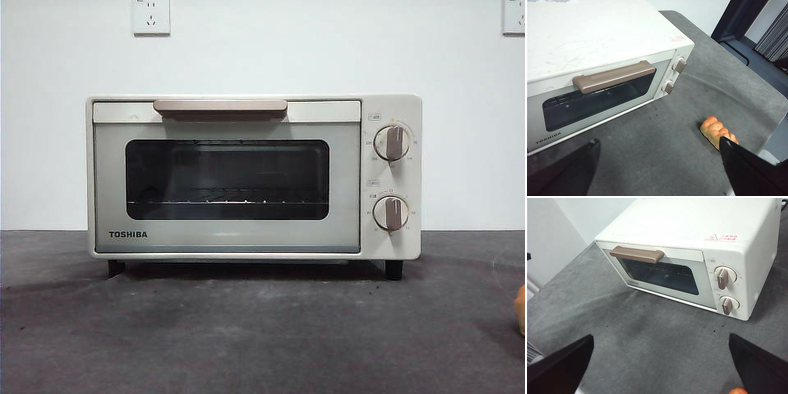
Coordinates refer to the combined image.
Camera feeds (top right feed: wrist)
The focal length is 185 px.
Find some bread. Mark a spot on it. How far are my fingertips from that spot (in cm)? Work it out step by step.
Where the fingertips would meet: pixel (662, 142), depth ≈ 12.3 cm
Bread: pixel (717, 131), depth ≈ 49.4 cm
Forward = object depth − fingertip depth = 49.4 − 12.3 = 37.1 cm
Right of the fingertips ≈ 15.2 cm
Down from the fingertips ≈ 5.9 cm
Total distance = √(forward² + right² + down²) = √(37.1² + 15.2² + 5.9²) = 40.5 cm
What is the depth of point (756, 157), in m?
0.091
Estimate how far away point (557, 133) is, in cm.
33.2
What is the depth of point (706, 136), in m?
0.513
